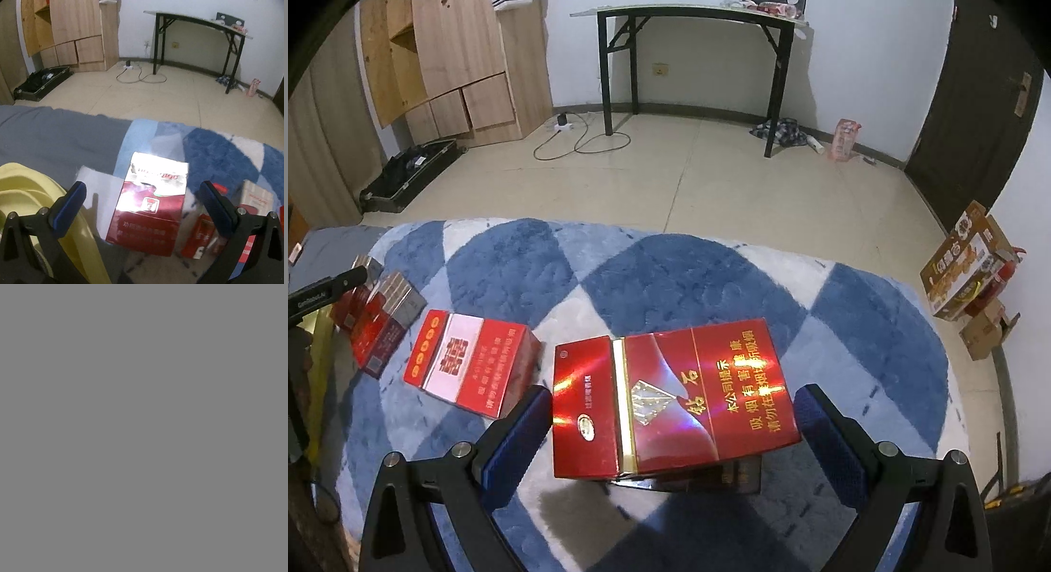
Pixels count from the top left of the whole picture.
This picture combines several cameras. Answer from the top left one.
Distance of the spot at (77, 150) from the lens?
162 mm
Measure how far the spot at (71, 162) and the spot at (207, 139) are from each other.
180 mm
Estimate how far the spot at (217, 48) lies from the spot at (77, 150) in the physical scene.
1924 mm
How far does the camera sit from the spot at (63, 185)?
133 mm
